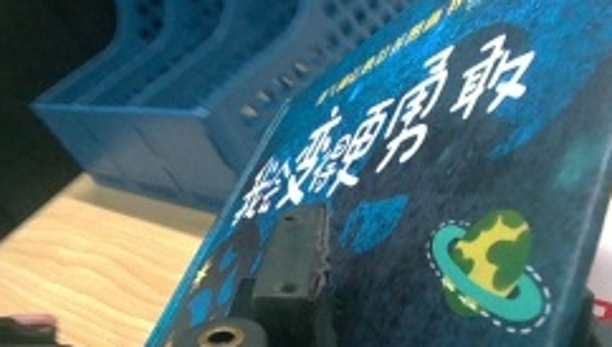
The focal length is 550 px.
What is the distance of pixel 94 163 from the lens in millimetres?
497

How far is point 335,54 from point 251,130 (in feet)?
0.291

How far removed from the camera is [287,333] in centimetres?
8.1

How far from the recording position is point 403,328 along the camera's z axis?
0.087 meters

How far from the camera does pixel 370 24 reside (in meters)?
0.411

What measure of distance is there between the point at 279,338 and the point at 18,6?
1.271m

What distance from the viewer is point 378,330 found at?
0.302 feet

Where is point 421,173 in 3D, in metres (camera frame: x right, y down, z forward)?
(0.027, 0.000, 0.127)

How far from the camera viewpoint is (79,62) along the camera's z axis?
4.104 ft

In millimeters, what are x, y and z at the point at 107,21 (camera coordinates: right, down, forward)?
(-435, -333, 1281)

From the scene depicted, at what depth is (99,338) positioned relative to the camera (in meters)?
0.344

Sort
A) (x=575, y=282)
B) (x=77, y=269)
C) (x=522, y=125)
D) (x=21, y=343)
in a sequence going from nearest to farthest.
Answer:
(x=575, y=282), (x=522, y=125), (x=21, y=343), (x=77, y=269)

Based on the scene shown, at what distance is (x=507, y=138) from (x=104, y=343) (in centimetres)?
31.1

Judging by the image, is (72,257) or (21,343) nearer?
(21,343)

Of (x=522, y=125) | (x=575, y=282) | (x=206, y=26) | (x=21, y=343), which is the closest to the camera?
(x=575, y=282)

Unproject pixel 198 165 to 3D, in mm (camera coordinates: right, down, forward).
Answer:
(-69, -4, 369)

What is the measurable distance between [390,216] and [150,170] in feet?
1.084

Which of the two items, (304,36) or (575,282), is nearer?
(575,282)

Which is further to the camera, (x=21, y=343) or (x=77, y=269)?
(x=77, y=269)

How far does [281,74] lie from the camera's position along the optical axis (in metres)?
0.360

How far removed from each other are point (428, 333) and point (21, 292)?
43.5cm

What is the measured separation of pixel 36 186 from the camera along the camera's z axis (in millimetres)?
1216
